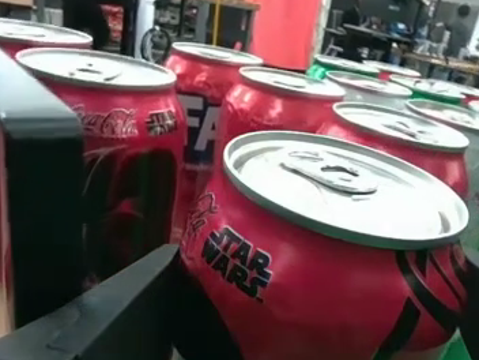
- If the photo is flipped horizontally, on which side of the red Coca-Cola can at 204,66 would the cola can at 370,90 appear: right or left?
- Left.
- Would a block dropped immediately to the image-left of the cola can at 370,90 crowd the space between the cola can at 370,90 and the red Coca-Cola can at 204,66?
- Yes.
